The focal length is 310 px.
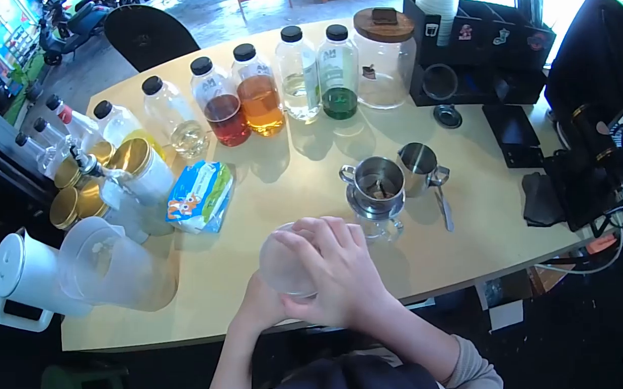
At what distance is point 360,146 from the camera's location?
67.2 centimetres

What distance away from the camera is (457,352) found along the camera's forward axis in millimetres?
344

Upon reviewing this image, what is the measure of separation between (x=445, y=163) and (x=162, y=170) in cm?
58.8

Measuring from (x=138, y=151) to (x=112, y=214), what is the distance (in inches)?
5.04

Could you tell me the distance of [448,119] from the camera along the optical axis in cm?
69.7

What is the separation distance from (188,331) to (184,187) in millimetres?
290

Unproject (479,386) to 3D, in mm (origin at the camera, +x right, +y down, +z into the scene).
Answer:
(231, 238, 310)

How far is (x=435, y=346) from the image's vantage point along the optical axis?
0.338 meters

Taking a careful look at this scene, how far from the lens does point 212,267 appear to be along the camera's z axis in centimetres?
58.1

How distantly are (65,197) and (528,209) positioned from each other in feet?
3.180

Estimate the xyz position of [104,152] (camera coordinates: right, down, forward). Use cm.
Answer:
(-42.1, -10.6, 53.8)

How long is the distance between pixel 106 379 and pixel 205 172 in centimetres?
137.5

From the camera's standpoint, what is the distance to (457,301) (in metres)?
1.129

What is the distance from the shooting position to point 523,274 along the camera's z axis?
3.340 ft

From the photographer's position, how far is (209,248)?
59.7 cm

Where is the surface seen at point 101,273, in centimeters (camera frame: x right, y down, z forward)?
(-36.9, 12.6, 44.3)

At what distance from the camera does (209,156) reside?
2.272 feet
